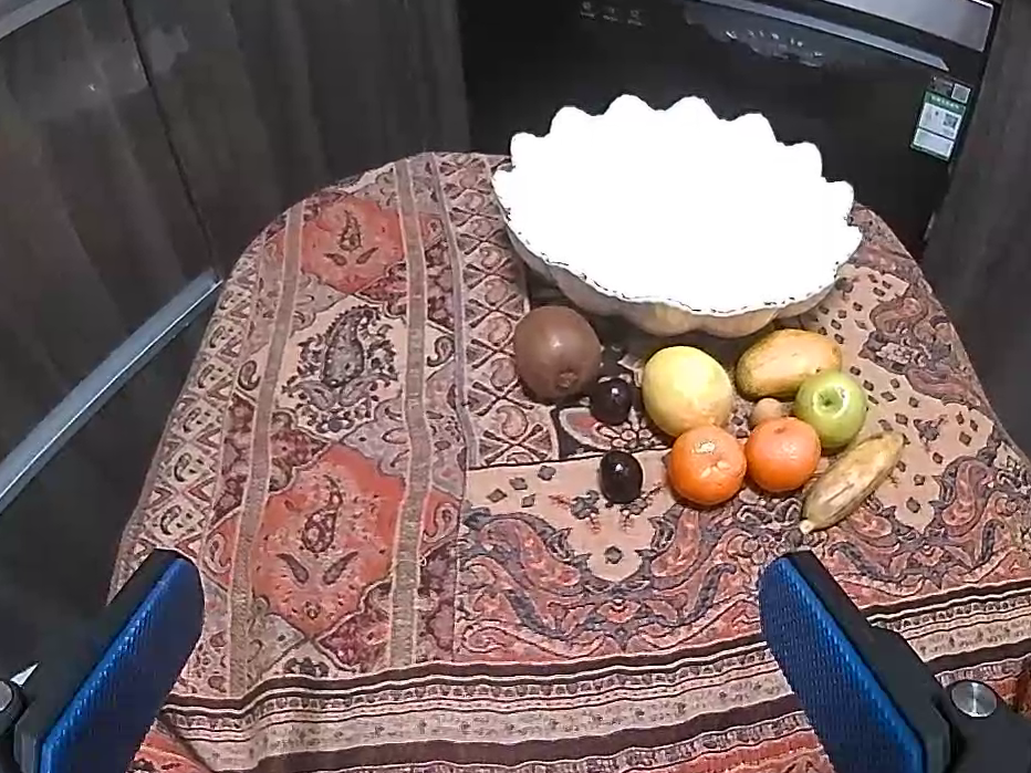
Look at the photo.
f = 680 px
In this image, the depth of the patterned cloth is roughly 0.312 m.
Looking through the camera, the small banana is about 0.358 m away.
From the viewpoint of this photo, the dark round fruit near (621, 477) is 0.383 m away.
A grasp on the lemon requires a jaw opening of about 0.054 m.
